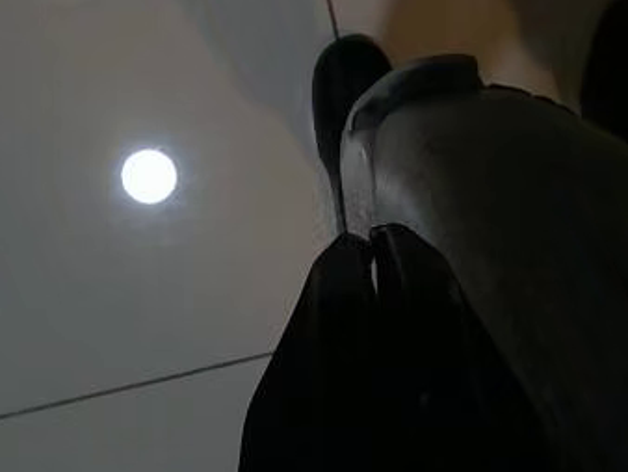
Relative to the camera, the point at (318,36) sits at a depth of 59.7 centimeters.
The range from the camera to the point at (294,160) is 63.3 centimeters.
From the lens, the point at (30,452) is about 70.2 centimeters away.
